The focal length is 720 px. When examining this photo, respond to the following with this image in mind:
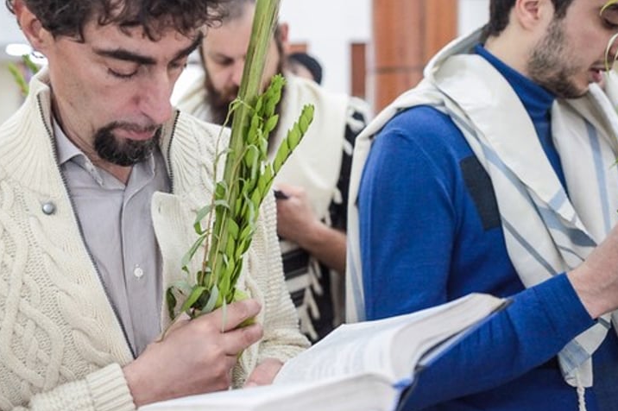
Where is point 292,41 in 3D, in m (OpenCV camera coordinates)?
(-0.18, -1.74, 7.47)

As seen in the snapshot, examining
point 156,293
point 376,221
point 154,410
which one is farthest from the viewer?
point 376,221

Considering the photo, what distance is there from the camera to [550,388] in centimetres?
128

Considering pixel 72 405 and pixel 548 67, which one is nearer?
pixel 72 405

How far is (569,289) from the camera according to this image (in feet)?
3.70

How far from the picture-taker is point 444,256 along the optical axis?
1218 mm

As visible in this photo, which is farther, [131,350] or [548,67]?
[548,67]

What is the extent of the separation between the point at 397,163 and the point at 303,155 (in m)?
0.76

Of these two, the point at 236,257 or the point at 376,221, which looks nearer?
the point at 236,257

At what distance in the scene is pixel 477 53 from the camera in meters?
1.45

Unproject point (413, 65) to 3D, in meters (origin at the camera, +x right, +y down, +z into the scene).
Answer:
(0.54, -0.73, 3.74)

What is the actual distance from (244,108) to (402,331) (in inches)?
11.9

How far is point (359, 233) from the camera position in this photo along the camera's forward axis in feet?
4.58

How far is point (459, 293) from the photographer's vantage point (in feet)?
4.24

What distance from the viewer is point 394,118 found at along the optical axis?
1339mm

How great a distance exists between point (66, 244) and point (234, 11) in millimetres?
1001

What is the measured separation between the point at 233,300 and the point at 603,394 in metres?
0.74

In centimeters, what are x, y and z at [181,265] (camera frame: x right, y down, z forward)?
(-18, 8, 100)

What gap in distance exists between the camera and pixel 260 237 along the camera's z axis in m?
1.17

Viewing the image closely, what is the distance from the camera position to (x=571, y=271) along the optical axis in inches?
44.8

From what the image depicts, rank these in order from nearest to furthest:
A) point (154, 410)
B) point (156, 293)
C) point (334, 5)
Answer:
point (154, 410) → point (156, 293) → point (334, 5)

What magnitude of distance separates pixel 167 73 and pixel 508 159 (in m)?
0.62

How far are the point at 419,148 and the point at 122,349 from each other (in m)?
0.60
